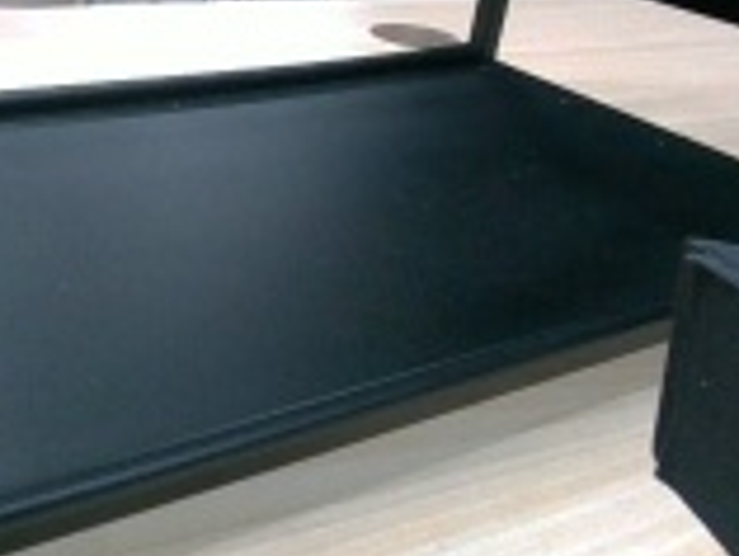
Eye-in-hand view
[request] Report the point-to-point distance between the point at <543, 497> and the point at <633, 82>. Give it in centimeters.
[reply] I'd say 30.8cm.
[request] is the camera less than 40cm away from the point at <633, 82>
(yes/no)
[reply] No.
[request] How far away from the viewer does the point at <393, 360> sit? Give it in centimeters.
[reply] It's 23.1cm away.
[request] If you stretched a string from the point at <369, 478> straight to the point at <647, 16>, how long would it be? Give it in centimeters.
[reply] The distance is about 47.5cm.
[request] Is it the point at <501, 162> or the point at <256, 341> that's farther from the camera?
[reply] The point at <501, 162>, by depth.
